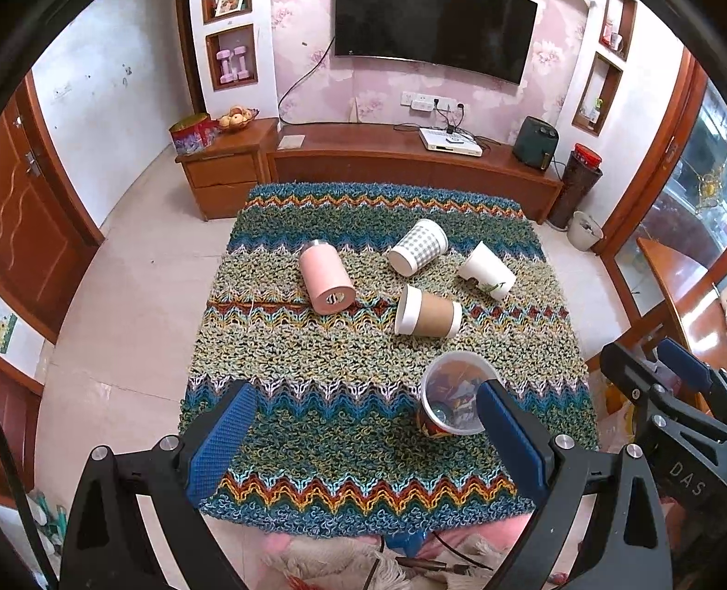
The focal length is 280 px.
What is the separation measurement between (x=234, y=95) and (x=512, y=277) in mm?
1685

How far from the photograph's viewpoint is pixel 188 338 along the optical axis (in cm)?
107.3

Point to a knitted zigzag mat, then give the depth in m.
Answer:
[317, 365], 0.384 m

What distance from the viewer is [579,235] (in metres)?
1.485

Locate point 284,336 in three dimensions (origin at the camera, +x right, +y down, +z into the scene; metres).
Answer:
(-0.116, 0.060, 0.405)

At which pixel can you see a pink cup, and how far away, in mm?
(327, 284), 385 mm

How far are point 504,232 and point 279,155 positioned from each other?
1216 mm

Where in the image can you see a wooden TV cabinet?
(409, 162)

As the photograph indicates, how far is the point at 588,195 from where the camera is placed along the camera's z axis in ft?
5.031

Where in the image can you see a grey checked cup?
(418, 247)

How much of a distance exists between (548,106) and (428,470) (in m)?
2.090

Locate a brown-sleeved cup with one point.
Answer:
(427, 312)

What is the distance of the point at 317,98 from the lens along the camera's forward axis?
1.379 metres

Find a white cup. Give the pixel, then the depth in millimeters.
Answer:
(486, 271), 422 millimeters

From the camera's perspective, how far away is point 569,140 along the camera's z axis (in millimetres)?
1325

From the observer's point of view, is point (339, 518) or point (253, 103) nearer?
point (339, 518)

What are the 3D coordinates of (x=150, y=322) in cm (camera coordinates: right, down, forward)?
(-103.7, 12.6, 109.8)

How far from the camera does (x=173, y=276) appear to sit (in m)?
1.259

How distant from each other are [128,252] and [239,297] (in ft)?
5.289

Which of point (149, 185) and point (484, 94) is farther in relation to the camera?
point (149, 185)

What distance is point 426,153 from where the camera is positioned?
52.32 inches

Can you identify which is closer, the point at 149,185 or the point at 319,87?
the point at 319,87

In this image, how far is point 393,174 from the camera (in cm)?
141.2
